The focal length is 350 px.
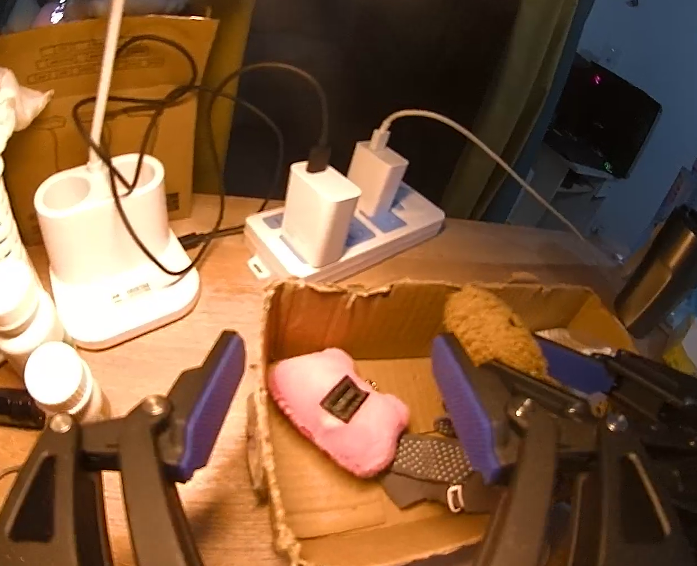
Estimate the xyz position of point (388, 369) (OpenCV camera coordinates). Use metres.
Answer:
(0.026, 0.056, 0.218)

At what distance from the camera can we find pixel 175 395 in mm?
81

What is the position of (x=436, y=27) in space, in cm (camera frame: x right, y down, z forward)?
(20.0, -54.8, 57.6)

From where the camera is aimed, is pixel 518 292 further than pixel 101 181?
Yes

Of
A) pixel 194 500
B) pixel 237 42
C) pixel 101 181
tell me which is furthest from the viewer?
pixel 237 42

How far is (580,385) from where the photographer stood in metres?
0.14

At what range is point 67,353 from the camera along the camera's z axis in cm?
10.5

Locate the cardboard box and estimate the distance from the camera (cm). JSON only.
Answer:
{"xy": [282, 523], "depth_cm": 9.1}

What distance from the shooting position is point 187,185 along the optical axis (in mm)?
248

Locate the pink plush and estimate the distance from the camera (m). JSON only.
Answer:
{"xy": [338, 408], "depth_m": 0.153}

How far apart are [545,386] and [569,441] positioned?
4.6 centimetres

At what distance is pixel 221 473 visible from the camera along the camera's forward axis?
0.490 ft

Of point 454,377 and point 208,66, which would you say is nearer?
point 454,377

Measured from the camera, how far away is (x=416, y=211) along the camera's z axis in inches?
12.79

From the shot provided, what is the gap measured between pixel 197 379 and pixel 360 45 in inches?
26.86

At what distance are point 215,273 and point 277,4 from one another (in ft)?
1.67

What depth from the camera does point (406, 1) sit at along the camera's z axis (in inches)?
20.14

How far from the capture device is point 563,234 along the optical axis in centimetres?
45.2

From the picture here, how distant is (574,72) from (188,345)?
1.67 metres
